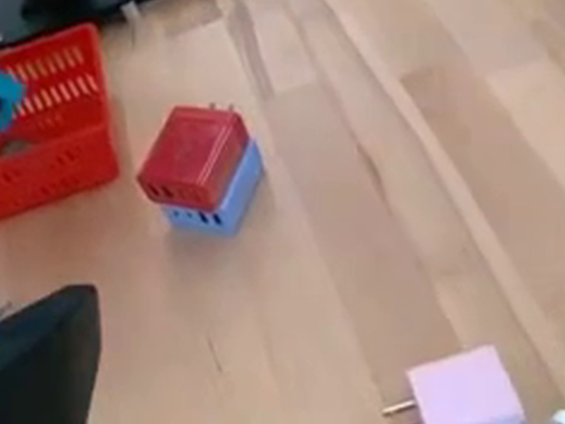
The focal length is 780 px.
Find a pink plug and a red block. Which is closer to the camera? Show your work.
Pink plug: pixel (468, 406), depth: about 34.8 cm
Red block: pixel (202, 140), depth: about 45.3 cm
Comparison: 34.8 < 45.3
Closer: pink plug
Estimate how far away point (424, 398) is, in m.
0.355
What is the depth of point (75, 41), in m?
0.553
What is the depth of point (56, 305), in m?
0.097
